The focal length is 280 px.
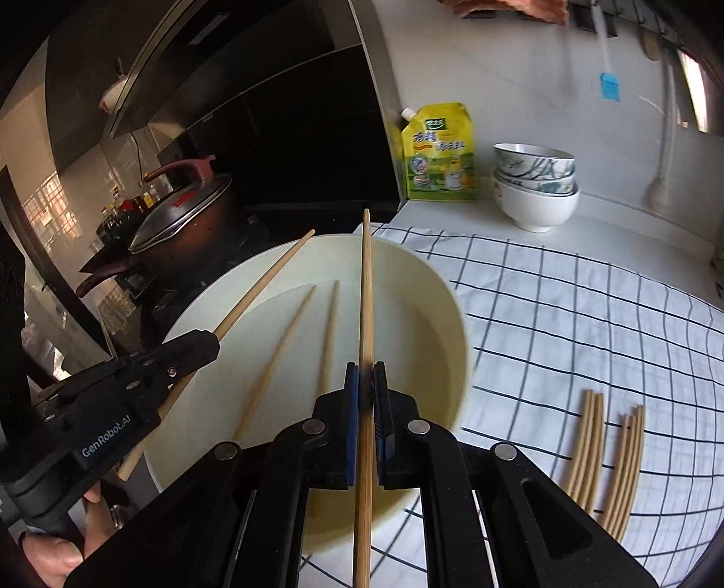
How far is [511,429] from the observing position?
186 millimetres

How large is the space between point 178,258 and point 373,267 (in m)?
0.256

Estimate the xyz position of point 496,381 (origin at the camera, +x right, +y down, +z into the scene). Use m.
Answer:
(0.116, 0.064, 0.218)

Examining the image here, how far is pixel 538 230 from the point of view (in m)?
0.338

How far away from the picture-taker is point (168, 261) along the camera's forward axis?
301 mm

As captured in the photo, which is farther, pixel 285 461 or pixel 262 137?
pixel 262 137

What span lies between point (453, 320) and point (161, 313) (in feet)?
1.322

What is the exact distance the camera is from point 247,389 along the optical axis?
0.800ft

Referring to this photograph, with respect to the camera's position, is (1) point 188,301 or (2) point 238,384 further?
(1) point 188,301

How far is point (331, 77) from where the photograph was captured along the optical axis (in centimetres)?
32.3

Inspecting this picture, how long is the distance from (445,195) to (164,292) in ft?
1.623

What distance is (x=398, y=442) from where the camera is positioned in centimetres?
7.5

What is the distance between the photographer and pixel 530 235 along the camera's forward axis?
343mm

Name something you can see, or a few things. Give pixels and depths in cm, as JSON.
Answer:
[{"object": "cream bowl", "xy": [457, 317], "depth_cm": 18.2}, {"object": "checked cloth", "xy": [566, 308], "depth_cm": 24.5}, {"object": "stacked bowls", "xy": [536, 181], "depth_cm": 26.6}]

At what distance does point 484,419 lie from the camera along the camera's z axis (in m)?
0.199

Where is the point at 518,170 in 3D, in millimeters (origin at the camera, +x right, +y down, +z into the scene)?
(192, -172, 274)

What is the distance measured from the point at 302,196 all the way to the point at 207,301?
364 millimetres

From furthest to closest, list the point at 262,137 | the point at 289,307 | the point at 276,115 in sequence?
the point at 262,137, the point at 276,115, the point at 289,307
